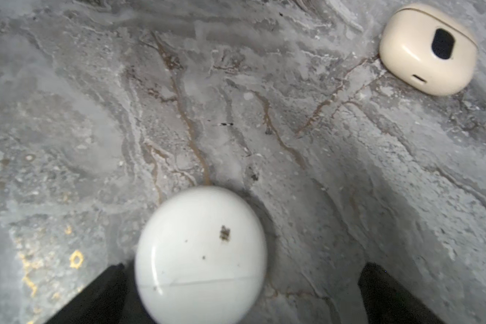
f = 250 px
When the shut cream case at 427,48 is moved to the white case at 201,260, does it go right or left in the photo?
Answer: left
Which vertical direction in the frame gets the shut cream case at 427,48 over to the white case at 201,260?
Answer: down
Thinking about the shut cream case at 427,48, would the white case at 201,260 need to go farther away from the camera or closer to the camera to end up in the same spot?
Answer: farther
